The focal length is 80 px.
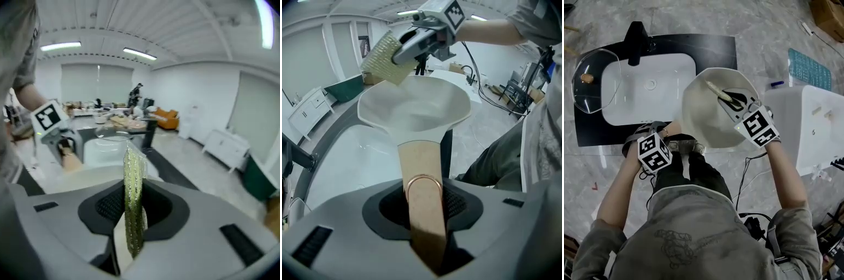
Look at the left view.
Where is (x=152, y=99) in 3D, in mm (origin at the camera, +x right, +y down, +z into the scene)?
(722, -2231, 4270)

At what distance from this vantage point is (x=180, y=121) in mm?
3124

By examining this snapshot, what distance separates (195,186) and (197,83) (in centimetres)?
334.8

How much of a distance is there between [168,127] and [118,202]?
339.0 centimetres

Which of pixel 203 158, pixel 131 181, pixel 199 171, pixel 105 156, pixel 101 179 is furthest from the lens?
pixel 203 158

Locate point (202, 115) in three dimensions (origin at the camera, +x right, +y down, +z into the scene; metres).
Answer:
(2.071, -0.791, 2.342)

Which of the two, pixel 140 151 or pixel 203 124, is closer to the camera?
pixel 140 151

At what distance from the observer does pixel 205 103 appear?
2.16 meters

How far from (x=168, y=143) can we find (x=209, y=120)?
5.100 feet

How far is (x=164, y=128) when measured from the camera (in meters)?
3.37

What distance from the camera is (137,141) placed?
579 millimetres

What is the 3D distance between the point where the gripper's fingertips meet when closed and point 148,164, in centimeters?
31.5

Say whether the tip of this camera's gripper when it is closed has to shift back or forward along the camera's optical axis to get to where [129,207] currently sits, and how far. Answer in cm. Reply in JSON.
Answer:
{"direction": "back", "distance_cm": 2.3}

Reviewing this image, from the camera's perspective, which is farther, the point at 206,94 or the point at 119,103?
the point at 119,103

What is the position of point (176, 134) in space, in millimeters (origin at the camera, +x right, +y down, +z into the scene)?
(1376, -215, 3019)

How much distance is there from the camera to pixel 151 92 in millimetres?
4239

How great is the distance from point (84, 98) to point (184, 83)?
459.0 centimetres

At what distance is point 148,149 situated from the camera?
1.631 feet

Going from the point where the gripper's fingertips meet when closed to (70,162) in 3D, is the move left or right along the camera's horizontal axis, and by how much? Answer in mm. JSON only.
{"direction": "left", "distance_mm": 188}

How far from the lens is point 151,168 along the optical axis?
0.39 meters

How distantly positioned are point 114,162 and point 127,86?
4.76 meters

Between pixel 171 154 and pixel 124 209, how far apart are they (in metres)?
1.98

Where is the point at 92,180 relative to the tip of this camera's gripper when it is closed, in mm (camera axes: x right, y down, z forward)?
(-121, 63, 94)

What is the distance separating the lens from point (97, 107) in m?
3.76

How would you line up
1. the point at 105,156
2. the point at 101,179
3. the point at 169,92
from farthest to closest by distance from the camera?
the point at 169,92, the point at 105,156, the point at 101,179

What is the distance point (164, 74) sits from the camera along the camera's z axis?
3283 millimetres

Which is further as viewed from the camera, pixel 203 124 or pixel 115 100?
pixel 115 100
